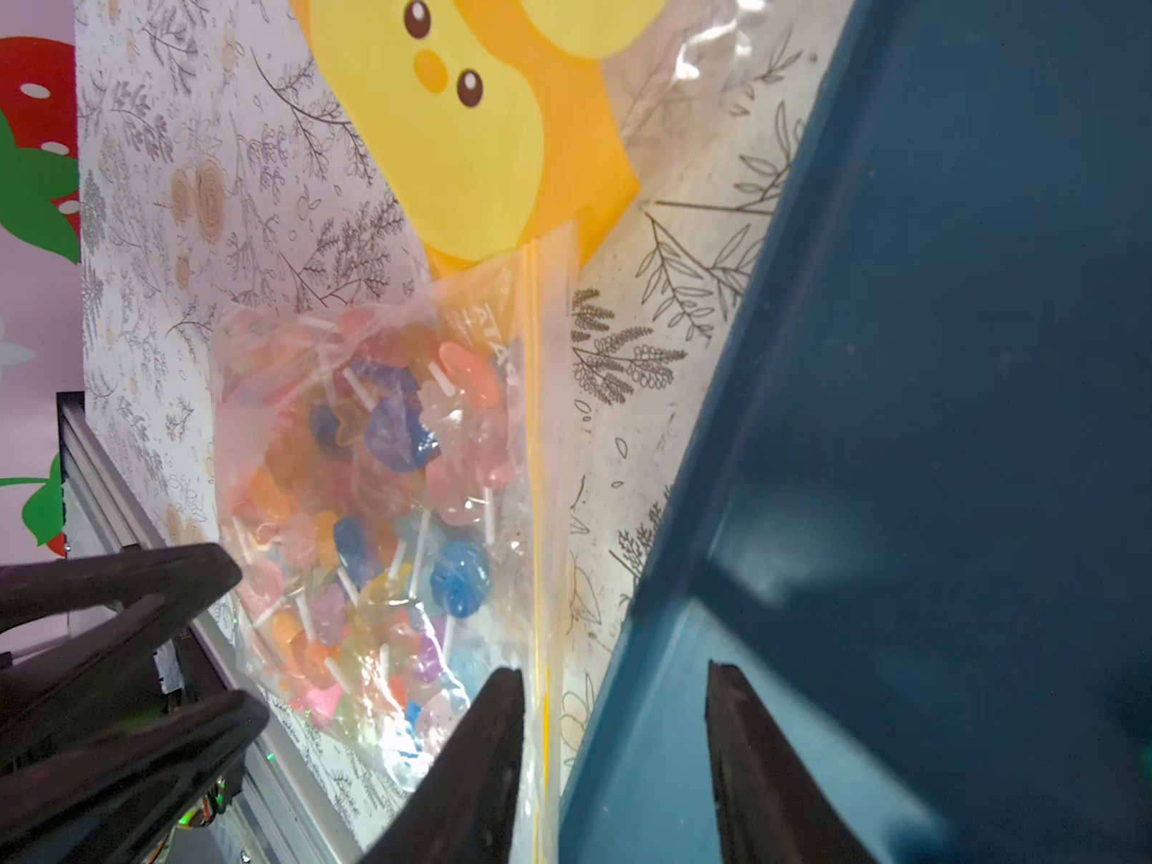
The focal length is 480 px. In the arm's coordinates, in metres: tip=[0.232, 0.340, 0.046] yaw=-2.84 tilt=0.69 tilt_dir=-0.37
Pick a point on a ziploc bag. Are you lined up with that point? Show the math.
Ziploc bag: pixel (392, 487)
Where the gripper would land if lowered straight down: (684, 631)
Gap right in the image ~ -0.099 m
Gap up in the image ~ 0.026 m
Image right, in the arm's axes = (cos(yaw), sin(yaw)) = (cos(-2.84), sin(-2.84)) = (-0.955, -0.297)
Image up, in the arm's axes = (-sin(yaw), cos(yaw)) = (0.297, -0.955)
Move = gap right * image right + gap up * image up = -0.099 * (-0.955, -0.297) + 0.026 * (0.297, -0.955) = (0.102, 0.005) m
Target = tip + move = (0.232, 0.340) + (0.102, 0.005) = (0.334, 0.345) m
Distance to move = sqrt(0.102**2 + 0.005**2) = 0.102 m
Lined up (within 0.02 m)? 0.102 >= 0.02, so no
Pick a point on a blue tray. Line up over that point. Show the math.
Blue tray: pixel (982, 541)
Where the gripper would land if lowered straight down: (684, 631)
Gap right in the image ~ 0.058 m
Gap up in the image ~ 0.032 m
Image right, in the arm's axes = (cos(yaw), sin(yaw)) = (cos(-2.84), sin(-2.84)) = (-0.955, -0.297)
Image up, in the arm's axes = (-sin(yaw), cos(yaw)) = (0.297, -0.955)
Move = gap right * image right + gap up * image up = 0.058 * (-0.955, -0.297) + 0.032 * (0.297, -0.955) = (-0.046, -0.048) m
Target = tip + move = (0.232, 0.340) + (-0.046, -0.048) = (0.186, 0.292) m
Distance to move = sqrt((-0.046)**2 + (-0.048)**2) = 0.066 m
Lined up before moving (within 0.02 m)? 0.066 >= 0.02, so no
